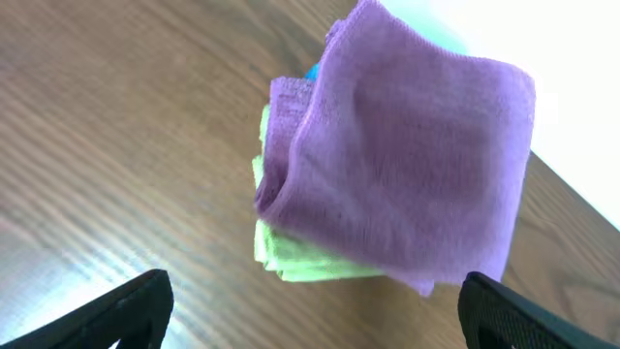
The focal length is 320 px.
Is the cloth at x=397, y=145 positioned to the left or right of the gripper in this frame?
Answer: right
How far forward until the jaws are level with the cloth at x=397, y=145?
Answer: roughly 3.4 inches
